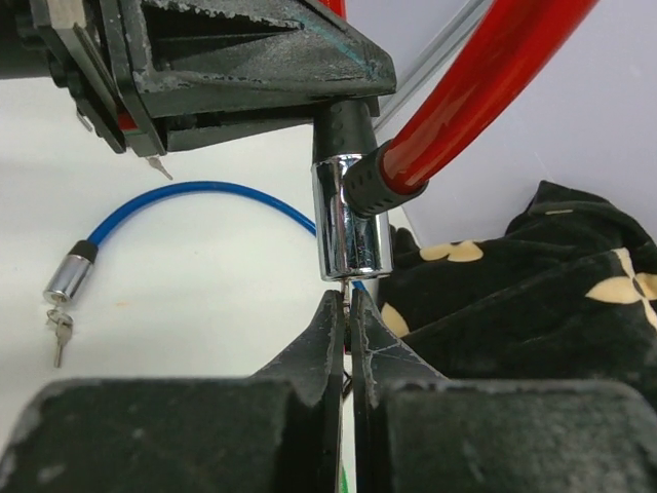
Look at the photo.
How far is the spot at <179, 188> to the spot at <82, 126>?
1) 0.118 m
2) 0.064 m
1)
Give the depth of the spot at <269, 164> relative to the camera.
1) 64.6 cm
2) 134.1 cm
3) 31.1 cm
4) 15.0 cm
1)
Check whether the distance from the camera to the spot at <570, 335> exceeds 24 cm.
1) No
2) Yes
2)
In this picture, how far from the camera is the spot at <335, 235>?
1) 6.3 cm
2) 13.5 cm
2)
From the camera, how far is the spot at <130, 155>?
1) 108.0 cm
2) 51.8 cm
2)
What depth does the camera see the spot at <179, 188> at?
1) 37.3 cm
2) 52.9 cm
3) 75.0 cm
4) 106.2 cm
2)
